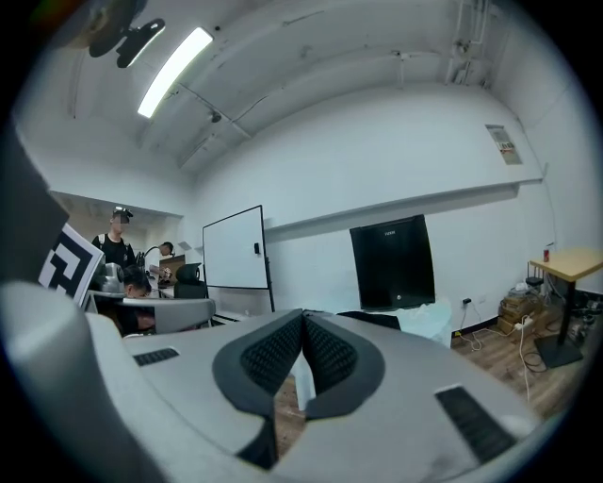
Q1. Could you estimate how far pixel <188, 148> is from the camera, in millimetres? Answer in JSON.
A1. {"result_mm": 2004}

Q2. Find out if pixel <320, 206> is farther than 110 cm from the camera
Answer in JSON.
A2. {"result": true}

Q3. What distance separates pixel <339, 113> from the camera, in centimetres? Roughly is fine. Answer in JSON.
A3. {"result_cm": 135}

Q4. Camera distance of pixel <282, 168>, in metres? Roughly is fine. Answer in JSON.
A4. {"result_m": 1.61}

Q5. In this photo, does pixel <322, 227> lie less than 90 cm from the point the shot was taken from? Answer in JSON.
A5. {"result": false}

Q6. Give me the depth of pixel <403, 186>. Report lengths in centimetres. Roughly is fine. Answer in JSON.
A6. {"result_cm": 107}

